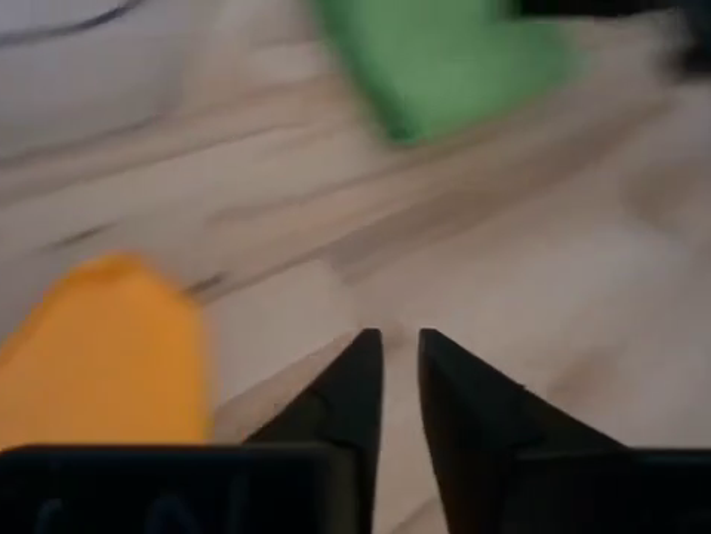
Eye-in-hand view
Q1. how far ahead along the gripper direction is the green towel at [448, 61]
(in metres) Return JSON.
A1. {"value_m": 0.236}

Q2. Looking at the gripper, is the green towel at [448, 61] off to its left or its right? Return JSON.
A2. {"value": "right"}

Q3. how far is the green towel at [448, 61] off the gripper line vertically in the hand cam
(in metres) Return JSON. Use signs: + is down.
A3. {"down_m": -0.078}

